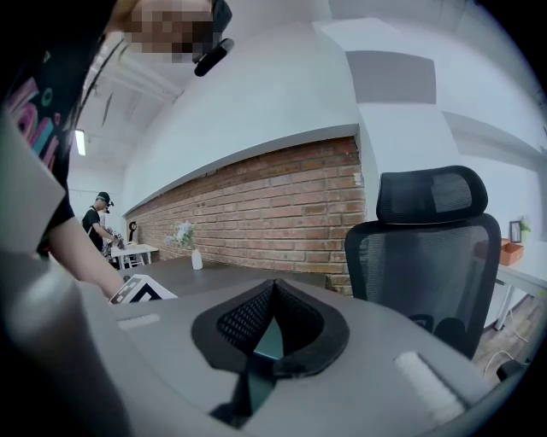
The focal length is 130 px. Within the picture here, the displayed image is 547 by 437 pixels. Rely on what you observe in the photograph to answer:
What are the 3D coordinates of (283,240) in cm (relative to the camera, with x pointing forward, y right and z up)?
(67.7, 4.0, -13.5)

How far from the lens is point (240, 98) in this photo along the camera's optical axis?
0.650 m

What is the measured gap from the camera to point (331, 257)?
579mm

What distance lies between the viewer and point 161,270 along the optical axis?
2.121 feet

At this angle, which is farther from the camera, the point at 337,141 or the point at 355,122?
the point at 337,141

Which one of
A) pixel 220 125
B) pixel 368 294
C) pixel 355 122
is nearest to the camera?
pixel 368 294

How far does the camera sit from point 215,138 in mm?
716

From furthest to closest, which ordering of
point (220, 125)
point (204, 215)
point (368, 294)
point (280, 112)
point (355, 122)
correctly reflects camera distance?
point (204, 215)
point (220, 125)
point (280, 112)
point (355, 122)
point (368, 294)

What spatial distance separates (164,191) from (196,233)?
72.0 cm

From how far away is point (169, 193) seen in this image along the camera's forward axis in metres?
1.186

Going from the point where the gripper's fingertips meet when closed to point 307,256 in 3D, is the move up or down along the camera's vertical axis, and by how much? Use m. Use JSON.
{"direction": "down", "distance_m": 0.158}

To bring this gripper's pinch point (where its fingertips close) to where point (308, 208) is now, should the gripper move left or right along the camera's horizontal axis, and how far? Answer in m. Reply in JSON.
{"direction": "right", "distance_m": 0.171}

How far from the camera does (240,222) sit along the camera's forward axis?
31.06 inches

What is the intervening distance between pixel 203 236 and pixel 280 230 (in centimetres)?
65.0

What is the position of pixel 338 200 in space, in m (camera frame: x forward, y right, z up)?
(0.572, 0.298, 0.070)

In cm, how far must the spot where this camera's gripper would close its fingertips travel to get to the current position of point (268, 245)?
61.5

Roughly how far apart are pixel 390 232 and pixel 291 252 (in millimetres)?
463

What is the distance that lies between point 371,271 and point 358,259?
52mm

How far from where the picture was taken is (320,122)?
470 mm

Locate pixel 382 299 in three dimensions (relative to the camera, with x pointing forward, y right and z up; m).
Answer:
(0.251, 0.288, -0.229)

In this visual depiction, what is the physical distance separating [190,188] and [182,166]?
8.31 inches

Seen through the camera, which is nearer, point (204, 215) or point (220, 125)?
point (220, 125)

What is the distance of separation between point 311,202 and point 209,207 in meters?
0.732

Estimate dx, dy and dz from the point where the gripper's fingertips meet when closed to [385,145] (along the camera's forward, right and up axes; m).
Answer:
(0.224, 0.386, 0.293)

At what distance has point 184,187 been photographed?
3.475 feet

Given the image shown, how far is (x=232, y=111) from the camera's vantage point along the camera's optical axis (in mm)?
669

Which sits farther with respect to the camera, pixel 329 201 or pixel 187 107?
pixel 187 107
